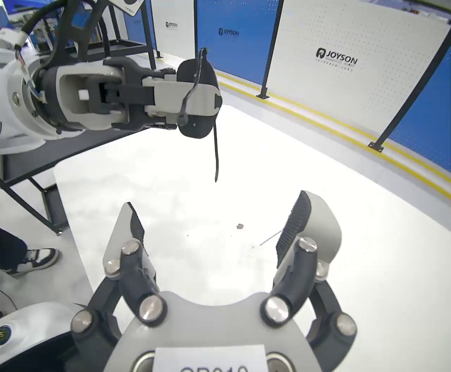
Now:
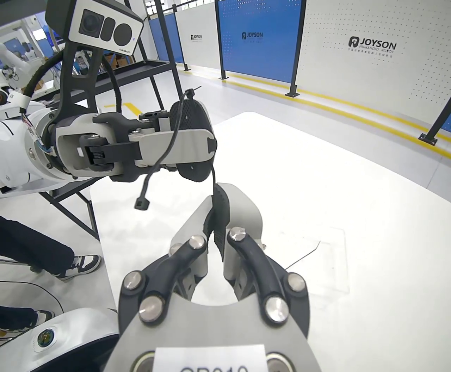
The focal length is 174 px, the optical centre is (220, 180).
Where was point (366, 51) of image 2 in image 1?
[330, 63]
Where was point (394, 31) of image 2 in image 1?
[356, 47]
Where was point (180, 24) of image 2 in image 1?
[154, 10]
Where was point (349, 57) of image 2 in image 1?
[315, 67]
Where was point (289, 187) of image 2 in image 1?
[263, 173]
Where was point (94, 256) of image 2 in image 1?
[51, 250]
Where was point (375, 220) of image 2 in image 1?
[334, 202]
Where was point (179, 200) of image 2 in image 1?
[158, 182]
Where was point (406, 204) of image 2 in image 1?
[358, 191]
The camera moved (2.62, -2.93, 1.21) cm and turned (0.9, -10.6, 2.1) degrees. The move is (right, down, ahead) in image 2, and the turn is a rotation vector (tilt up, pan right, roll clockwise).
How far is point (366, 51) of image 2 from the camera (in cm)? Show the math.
In image 1: (330, 63)
Lens distortion: too large to triangulate
Depth ≈ 105.9 cm
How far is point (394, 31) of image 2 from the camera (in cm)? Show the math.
In image 1: (356, 47)
Lens distortion: too large to triangulate
Depth ≈ 89.3 cm
